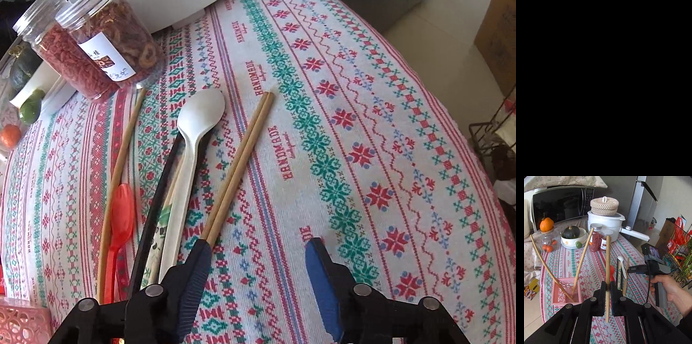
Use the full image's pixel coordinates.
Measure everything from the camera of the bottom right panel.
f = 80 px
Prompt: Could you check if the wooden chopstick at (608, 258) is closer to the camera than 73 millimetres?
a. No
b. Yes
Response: a

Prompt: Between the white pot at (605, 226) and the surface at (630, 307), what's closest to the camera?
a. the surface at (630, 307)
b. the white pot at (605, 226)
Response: a

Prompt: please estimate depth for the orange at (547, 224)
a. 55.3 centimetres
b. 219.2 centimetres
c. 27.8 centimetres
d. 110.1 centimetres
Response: c

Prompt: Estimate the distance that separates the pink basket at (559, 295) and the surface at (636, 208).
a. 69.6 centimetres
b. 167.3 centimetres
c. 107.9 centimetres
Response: a

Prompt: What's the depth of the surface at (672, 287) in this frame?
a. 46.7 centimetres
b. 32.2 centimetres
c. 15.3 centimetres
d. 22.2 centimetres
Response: c

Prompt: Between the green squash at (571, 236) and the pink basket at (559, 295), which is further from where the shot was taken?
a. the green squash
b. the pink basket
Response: a

